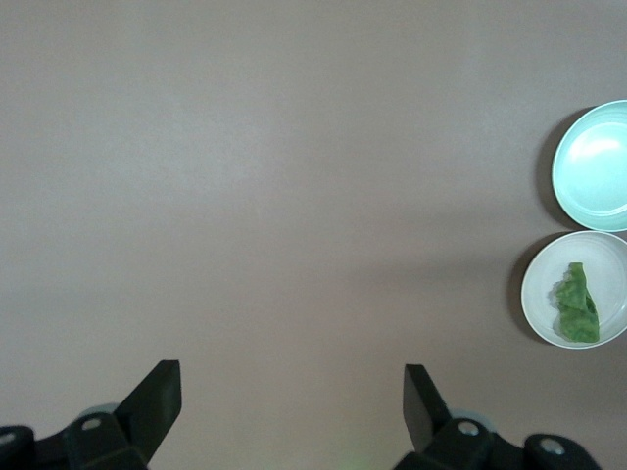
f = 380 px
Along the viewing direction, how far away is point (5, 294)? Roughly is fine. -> 65 cm.
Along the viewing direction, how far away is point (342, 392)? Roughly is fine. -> 67 cm.
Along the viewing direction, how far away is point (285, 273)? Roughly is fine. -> 64 cm.
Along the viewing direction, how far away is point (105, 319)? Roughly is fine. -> 65 cm.
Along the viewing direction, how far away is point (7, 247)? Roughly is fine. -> 64 cm.
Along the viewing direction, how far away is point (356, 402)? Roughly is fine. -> 67 cm.
